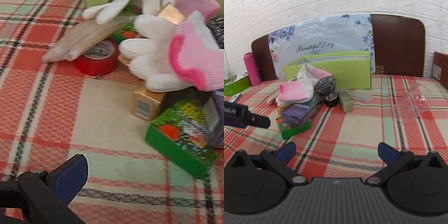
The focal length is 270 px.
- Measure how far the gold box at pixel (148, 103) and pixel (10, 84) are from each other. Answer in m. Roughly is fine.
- around 0.14 m
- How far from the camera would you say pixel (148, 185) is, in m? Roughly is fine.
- around 0.20 m
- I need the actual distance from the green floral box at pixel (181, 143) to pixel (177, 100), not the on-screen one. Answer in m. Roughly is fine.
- around 0.05 m
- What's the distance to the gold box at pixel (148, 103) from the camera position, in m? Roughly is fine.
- around 0.22 m
